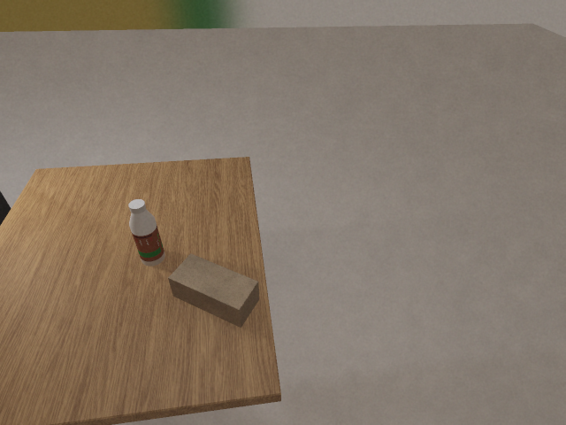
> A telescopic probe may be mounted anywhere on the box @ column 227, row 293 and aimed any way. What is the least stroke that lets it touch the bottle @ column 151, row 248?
8.1 cm
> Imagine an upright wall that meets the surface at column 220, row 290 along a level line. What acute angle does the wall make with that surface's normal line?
0°
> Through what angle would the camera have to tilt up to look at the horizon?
41°
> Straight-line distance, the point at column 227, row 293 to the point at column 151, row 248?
20.8 cm
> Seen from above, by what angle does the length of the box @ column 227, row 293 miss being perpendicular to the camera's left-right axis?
65°
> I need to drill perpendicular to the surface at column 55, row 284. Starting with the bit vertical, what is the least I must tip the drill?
0°
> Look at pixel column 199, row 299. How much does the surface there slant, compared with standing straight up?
0°
